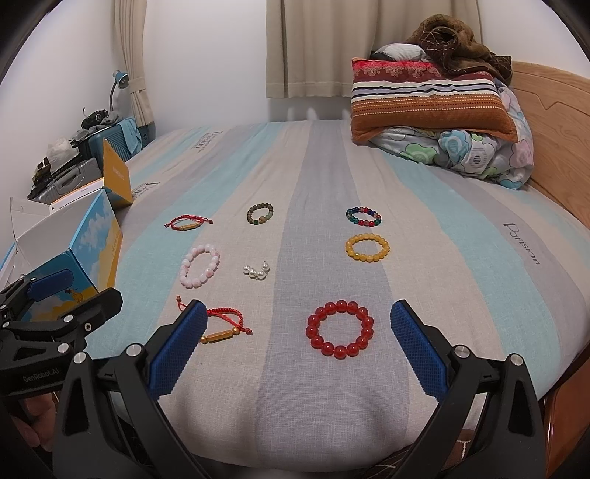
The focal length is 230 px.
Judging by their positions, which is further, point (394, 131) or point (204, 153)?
point (204, 153)

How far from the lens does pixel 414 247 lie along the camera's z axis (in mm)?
337

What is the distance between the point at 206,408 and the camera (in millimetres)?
160

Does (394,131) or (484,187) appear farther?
(394,131)

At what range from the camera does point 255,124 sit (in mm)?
1157

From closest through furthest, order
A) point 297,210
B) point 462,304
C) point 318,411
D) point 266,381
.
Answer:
point 318,411 < point 266,381 < point 462,304 < point 297,210

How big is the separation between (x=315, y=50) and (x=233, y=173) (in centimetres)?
83.5

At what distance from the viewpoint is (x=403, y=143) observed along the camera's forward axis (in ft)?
2.454

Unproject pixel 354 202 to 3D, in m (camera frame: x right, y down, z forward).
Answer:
(0.112, -0.078, 0.462)

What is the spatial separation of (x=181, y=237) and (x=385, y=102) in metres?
0.802

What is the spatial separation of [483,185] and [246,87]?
125.6cm

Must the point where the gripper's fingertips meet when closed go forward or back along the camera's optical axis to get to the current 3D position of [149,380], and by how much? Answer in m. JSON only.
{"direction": "back", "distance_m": 0.076}

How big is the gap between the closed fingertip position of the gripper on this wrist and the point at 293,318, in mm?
133

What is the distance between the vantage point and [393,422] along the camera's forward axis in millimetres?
146

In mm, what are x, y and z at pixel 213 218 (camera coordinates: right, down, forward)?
(-174, -43, 424)

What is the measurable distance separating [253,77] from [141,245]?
1.140 m

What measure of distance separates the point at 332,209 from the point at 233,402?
0.365 m

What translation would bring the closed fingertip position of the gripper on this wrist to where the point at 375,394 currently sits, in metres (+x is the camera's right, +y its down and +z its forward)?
(0.070, 0.111, 0.044)

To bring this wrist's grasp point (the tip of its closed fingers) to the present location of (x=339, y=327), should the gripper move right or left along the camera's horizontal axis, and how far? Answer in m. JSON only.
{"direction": "right", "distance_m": 0.041}

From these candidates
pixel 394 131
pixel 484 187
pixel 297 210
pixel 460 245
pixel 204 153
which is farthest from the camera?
pixel 204 153

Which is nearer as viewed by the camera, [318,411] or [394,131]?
[318,411]

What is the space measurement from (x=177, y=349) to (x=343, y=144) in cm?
93.1

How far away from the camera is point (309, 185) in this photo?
0.546 meters

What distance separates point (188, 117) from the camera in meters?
1.151

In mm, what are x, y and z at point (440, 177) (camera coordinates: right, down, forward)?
(452, -206, 621)

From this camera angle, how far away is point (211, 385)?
0.181 metres

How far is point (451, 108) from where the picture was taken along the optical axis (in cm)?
54.6
